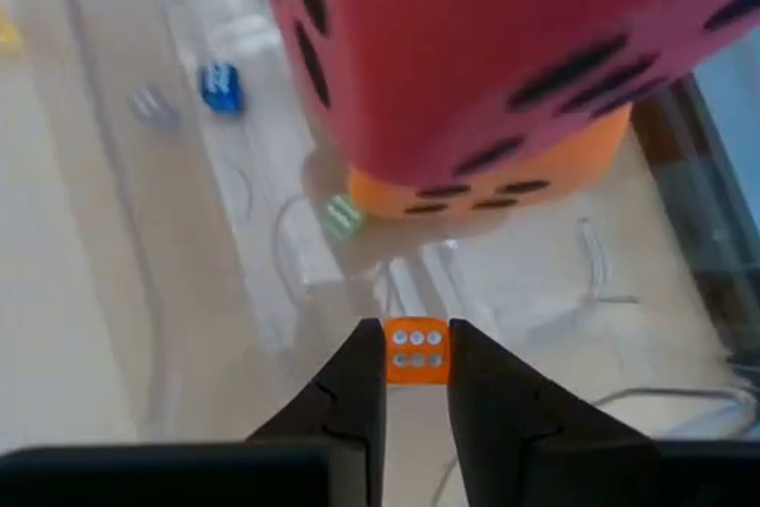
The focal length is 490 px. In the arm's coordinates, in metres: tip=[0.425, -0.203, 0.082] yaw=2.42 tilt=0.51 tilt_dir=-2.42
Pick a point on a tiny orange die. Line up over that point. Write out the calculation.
Tiny orange die: at (416, 352)
Where the gripper would land: (421, 342)
Error right in the image ≈ -0.003 m
Error up in the image ≈ -0.001 m
Image right, in the arm's axes = (cos(yaw), sin(yaw)) = (cos(2.42), sin(2.42)) = (-0.751, 0.661)
Image up, in the arm's axes = (-sin(yaw), cos(yaw)) = (-0.661, -0.751)
Move = error right × image right + error up × image up = -0.003 × (-0.751, 0.661) + (-0.001) × (-0.661, -0.751) = (0.003, -0.001) m
Target = tip + move = (0.425, -0.203) + (0.003, -0.001) = (0.428, -0.204) m
Distance to move = √(0.003² + (-0.001)²) = 0.003 m
Lined up before moving (within 0.02 m)? 0.003 < 0.02, so yes
